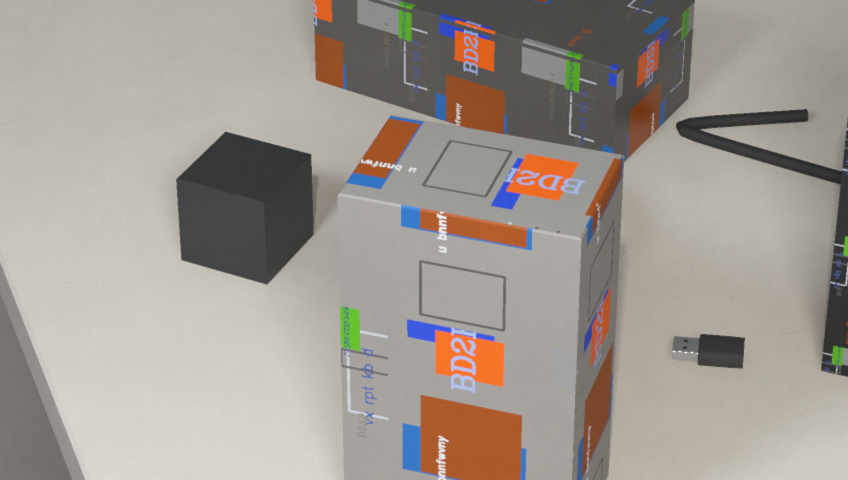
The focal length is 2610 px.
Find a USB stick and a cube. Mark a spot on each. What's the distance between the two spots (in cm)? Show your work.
USB stick: at (710, 350), depth ≈ 120.3 cm
Cube: at (245, 207), depth ≈ 124.1 cm
Gap in the image plane ≈ 22.7 cm
Depth gap = 124.1 - 120.3 = 3.8 cm
Distance = sqrt(gap in the image plane^2 + depth gap^2) = sqrt(22.7^2 + 3.8^2) = 23.0 cm
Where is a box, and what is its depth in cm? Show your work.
Location: (478, 306)
Edge pixels: (340, 297), (616, 297)
Size in pixels = 616 - 340 = 276 px
Real size ≈ 11.6 cm
Distance = focal length * real size / size in pixels = 2610 * 11.6 / 276 = 109.7 cm
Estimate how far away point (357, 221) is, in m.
1.028
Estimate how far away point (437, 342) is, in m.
1.048
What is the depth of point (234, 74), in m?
1.426
